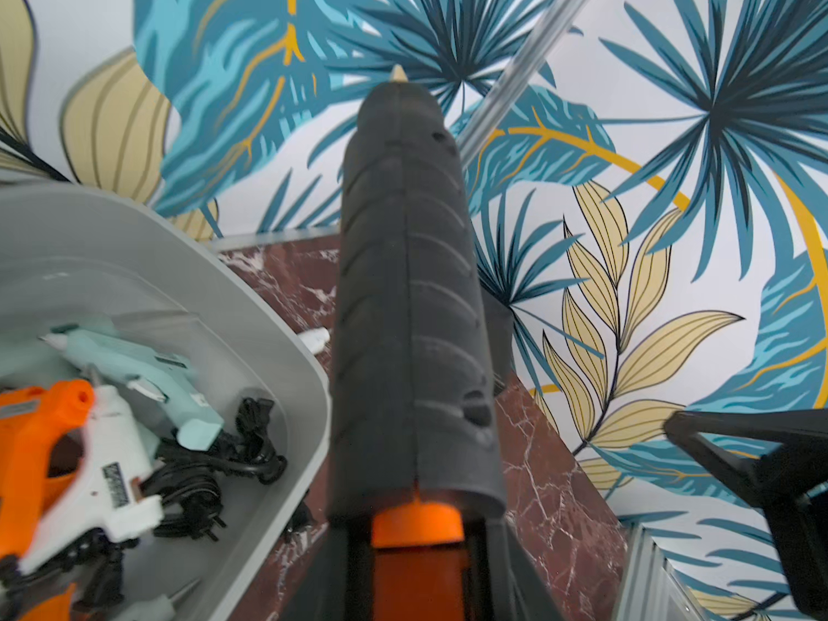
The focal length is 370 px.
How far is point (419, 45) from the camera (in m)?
0.475
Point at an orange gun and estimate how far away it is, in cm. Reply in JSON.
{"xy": [14, 424], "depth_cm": 23.7}
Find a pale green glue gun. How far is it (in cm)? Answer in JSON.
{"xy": [157, 374], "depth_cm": 31.7}
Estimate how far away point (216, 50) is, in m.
0.332
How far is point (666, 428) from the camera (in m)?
0.198
